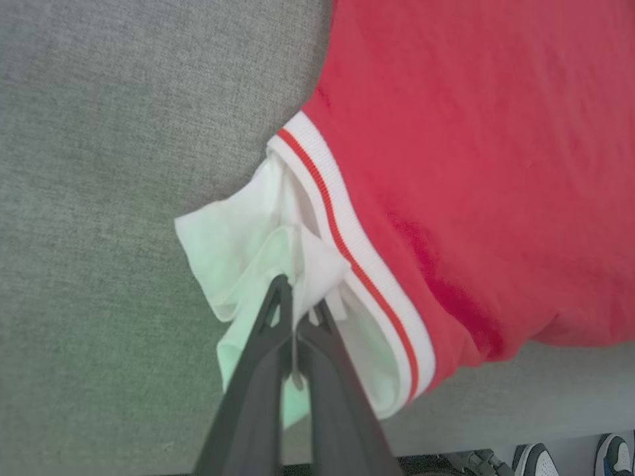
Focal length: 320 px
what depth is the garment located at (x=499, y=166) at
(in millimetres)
Approximately 190mm.
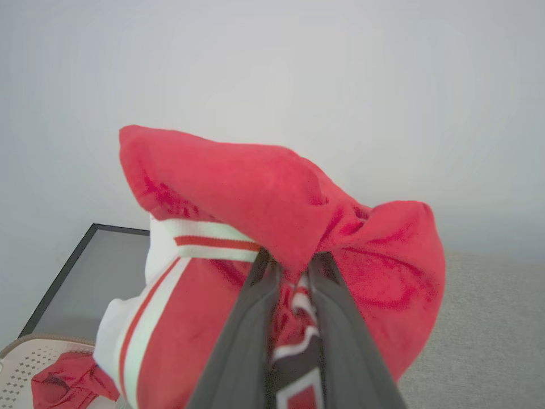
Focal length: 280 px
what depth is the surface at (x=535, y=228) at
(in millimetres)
Approximately 549mm.
